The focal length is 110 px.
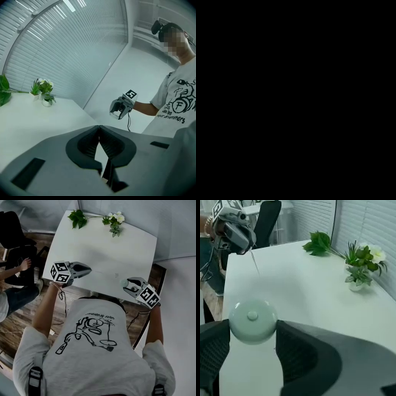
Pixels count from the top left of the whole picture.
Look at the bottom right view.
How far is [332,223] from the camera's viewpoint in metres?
0.584

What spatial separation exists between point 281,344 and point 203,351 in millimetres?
65

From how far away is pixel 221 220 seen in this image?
7.76 inches

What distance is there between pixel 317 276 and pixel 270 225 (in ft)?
2.614

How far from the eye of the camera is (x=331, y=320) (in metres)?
0.361

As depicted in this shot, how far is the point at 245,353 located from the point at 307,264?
0.437 meters

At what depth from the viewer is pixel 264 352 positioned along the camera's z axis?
276 mm

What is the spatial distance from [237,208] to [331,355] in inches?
14.37

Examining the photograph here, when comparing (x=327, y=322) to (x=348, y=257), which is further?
(x=348, y=257)

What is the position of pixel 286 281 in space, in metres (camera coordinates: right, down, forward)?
(-0.045, -0.066, 0.449)

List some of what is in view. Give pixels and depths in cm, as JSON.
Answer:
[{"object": "round tape measure", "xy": [252, 320], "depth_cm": 9.7}, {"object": "thin tape", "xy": [254, 261], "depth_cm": 51.2}]

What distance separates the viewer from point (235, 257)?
1.702 feet

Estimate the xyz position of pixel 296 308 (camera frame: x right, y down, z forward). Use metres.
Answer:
(-0.004, 0.033, 0.377)

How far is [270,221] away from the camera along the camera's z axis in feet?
3.005

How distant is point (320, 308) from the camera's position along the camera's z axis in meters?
0.387

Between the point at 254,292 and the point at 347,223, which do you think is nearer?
the point at 254,292

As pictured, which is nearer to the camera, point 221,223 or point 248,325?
point 248,325

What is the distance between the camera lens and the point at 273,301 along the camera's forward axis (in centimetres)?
38.1
